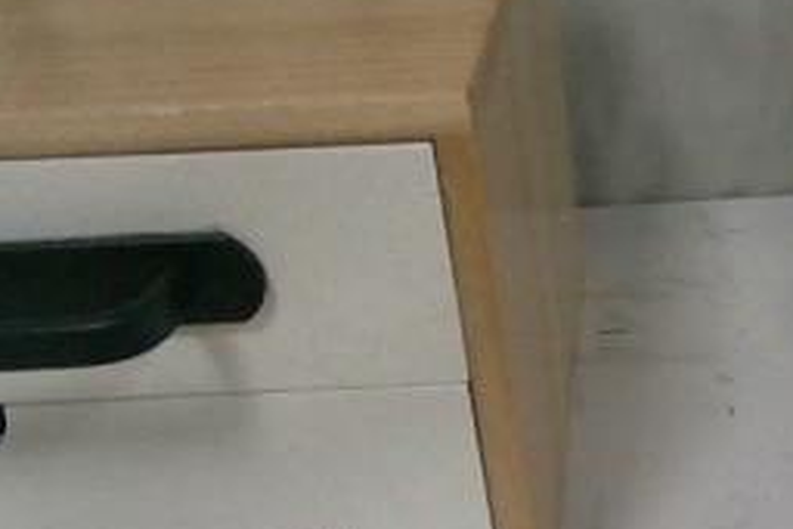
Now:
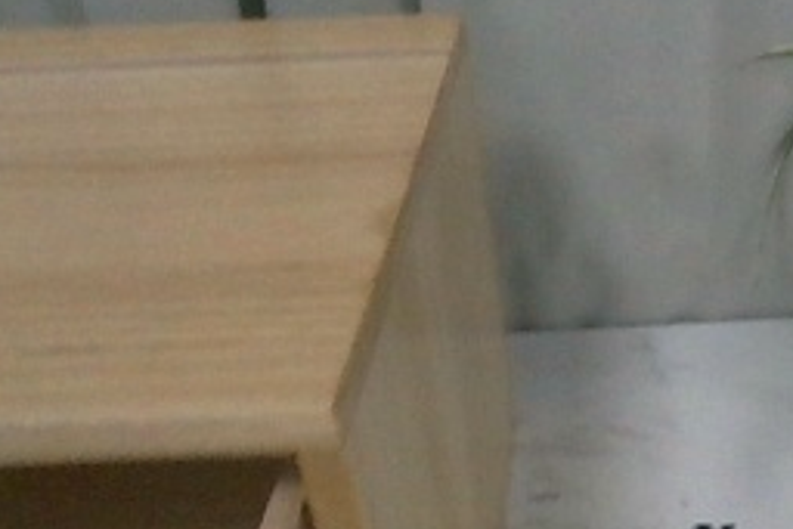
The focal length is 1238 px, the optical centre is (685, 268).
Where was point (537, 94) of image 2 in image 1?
out of view
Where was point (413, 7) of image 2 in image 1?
out of view
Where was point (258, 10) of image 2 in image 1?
out of view
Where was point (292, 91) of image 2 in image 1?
out of view
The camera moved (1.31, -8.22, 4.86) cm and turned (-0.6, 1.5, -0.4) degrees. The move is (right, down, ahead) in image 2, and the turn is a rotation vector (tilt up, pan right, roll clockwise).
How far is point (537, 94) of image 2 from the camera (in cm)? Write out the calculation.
Same point in image 1: out of view, so can't triangulate
Depth by eye ≈ 60.2 cm
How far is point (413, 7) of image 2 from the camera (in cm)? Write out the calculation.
Same point in image 1: out of view, so can't triangulate
Depth by eye ≈ 56.9 cm
